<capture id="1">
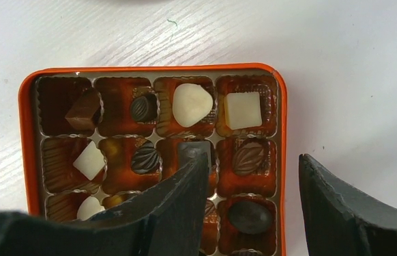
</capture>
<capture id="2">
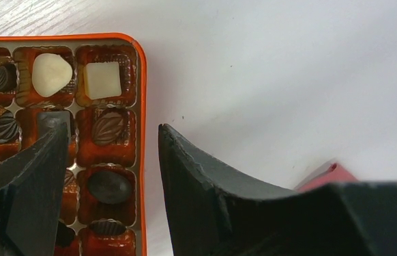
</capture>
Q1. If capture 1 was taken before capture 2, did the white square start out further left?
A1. no

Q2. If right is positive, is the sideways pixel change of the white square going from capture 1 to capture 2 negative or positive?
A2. negative

